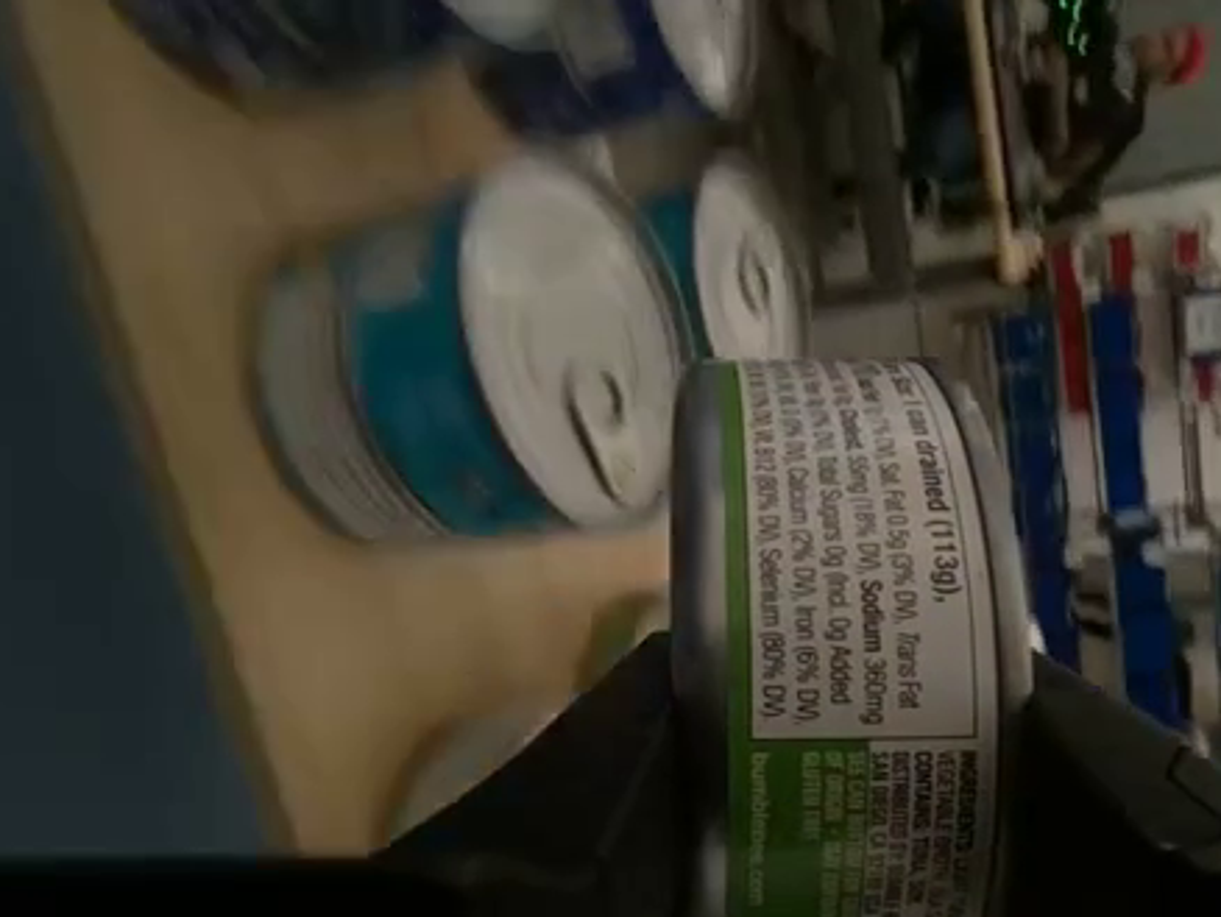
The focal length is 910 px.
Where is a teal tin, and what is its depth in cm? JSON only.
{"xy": [475, 335], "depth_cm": 16.8}
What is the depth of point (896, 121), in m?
2.571
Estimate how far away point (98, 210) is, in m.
0.170
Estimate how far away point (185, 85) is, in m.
0.186
